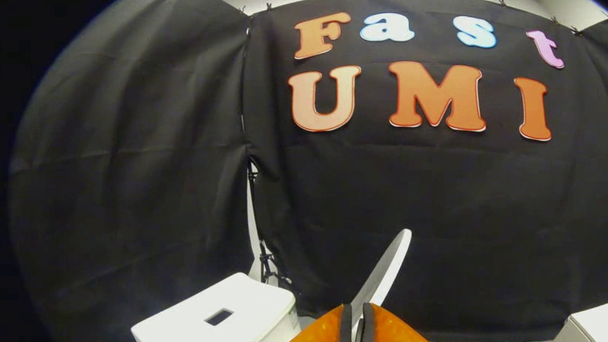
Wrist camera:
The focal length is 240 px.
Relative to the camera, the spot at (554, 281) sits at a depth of 0.528 metres.
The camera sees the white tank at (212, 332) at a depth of 0.314 metres.
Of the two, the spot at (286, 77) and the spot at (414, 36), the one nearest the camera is the spot at (414, 36).
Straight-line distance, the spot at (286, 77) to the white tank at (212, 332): 1.256 metres.
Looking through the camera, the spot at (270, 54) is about 1.277 metres away.
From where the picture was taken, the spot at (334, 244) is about 1.112 metres away.
